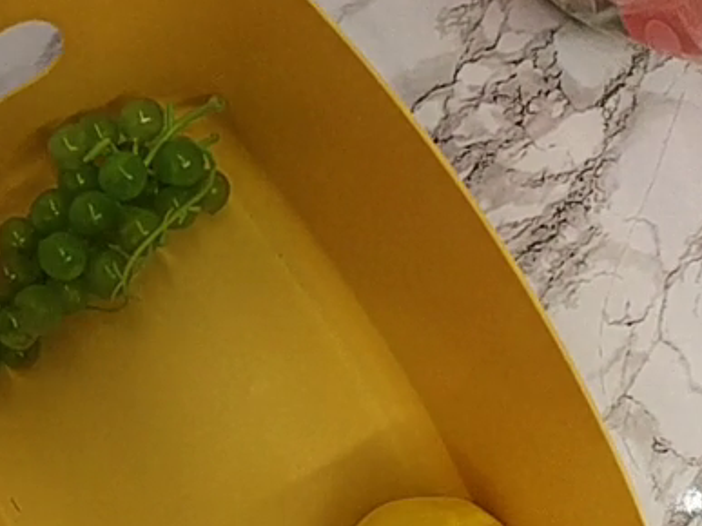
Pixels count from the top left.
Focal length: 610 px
Between pixel <60, 347> and pixel <673, 405>, how far is it (inches)? -> About 12 inches
If I'm looking through this camera, how far away is pixel <514, 209> (inches)? -> About 12 inches
How far back from the lens is pixel <60, 347> (inches)? -> About 9 inches
Next, the distance between pixel <71, 263> and pixel <151, 497>. In inches, please. -> About 4 inches
Of pixel <71, 263> and pixel <673, 405>, which lies nearer to the camera? -> Pixel <71, 263>
